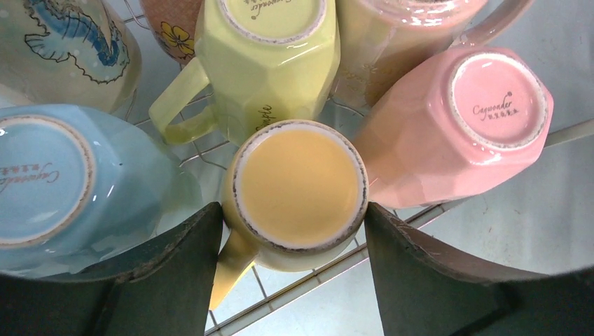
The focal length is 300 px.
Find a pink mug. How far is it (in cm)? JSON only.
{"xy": [456, 125], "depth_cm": 12.6}
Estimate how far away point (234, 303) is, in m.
0.096
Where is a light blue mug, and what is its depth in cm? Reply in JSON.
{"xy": [63, 182], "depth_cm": 10.4}
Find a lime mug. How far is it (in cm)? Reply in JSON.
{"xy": [270, 63], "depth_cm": 12.6}
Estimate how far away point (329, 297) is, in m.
0.263
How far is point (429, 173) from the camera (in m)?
0.144
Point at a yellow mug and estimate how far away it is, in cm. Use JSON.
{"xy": [298, 185], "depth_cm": 11.4}
